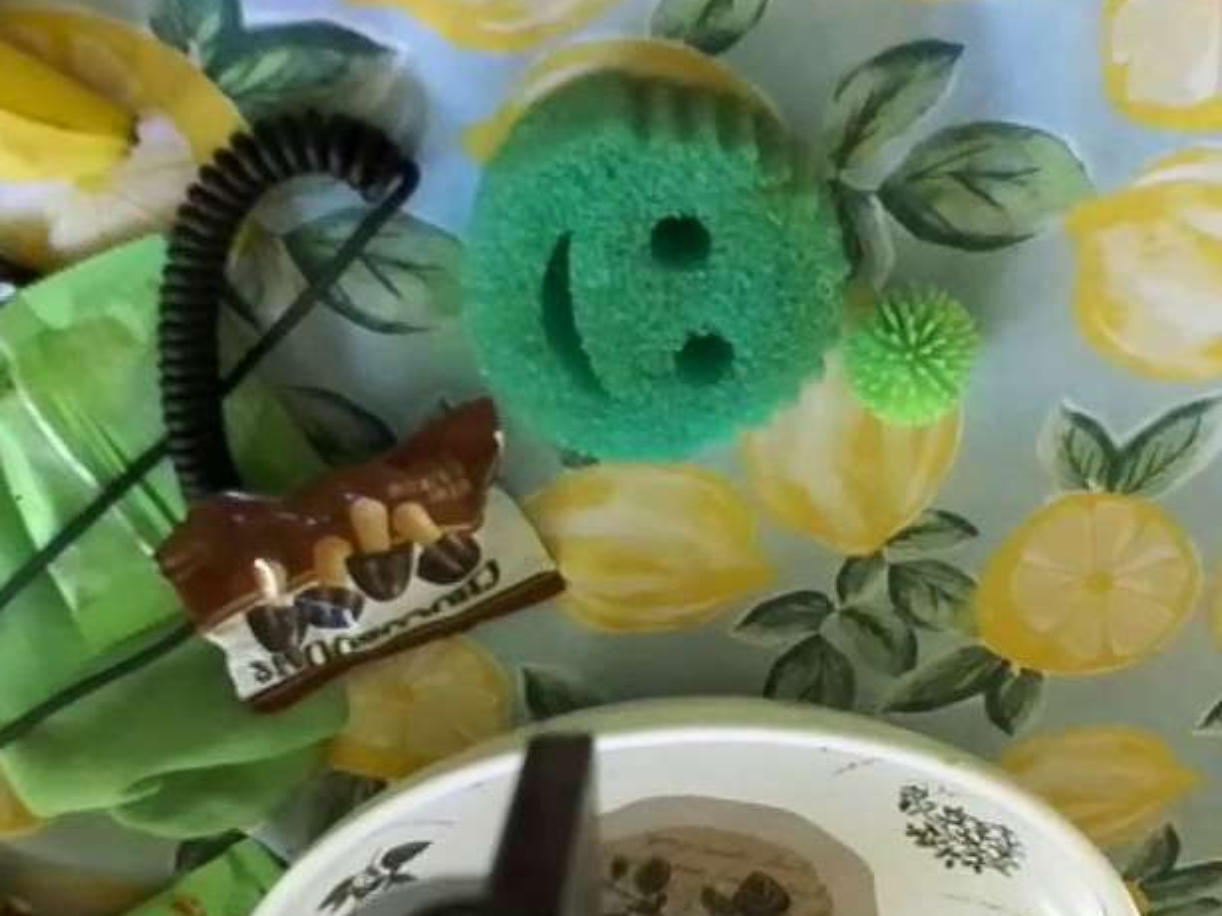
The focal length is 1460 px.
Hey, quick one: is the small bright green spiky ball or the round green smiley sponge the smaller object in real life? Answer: The small bright green spiky ball.
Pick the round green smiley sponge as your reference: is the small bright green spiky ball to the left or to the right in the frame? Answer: Right.
